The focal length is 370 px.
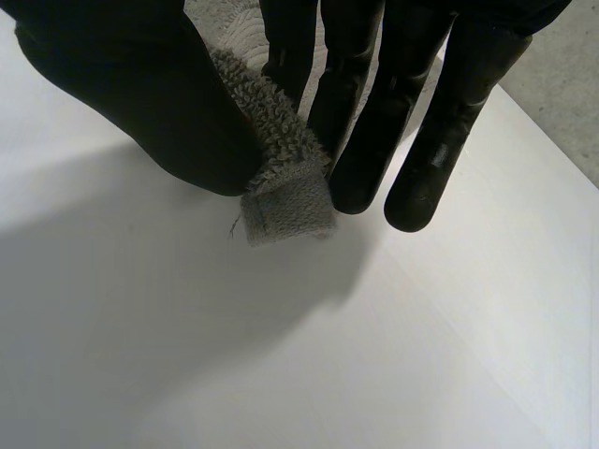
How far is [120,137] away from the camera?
13.0 centimetres

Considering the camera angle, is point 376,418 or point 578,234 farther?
point 578,234

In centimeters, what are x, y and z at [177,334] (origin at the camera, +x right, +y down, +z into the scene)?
(-3.4, 3.2, 10.5)

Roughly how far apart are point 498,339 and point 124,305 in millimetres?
174

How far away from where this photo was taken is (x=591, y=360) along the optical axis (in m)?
0.227

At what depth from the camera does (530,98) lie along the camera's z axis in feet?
1.872

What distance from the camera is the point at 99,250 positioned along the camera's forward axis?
0.106 metres

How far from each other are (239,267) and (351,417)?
61 millimetres

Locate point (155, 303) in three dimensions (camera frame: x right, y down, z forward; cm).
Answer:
(-4.1, 2.4, 10.6)

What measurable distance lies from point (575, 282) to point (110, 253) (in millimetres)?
319

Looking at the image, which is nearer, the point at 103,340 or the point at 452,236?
the point at 103,340

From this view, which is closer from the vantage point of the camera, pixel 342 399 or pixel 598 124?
pixel 342 399

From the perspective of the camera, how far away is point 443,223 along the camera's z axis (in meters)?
0.215

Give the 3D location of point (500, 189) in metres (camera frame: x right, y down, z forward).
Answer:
(0.165, -0.026, 0.297)

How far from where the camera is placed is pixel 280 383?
113 millimetres

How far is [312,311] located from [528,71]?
612 millimetres

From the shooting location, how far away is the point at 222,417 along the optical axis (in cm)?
9.9

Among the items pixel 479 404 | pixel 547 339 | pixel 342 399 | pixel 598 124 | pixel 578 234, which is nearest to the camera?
pixel 342 399

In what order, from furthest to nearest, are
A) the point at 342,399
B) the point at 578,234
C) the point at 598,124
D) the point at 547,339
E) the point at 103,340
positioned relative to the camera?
the point at 598,124
the point at 578,234
the point at 547,339
the point at 342,399
the point at 103,340

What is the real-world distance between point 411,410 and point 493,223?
16.7cm

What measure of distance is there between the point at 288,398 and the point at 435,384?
0.067 m

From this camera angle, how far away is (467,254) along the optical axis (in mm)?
211

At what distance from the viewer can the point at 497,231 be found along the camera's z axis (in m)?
0.249
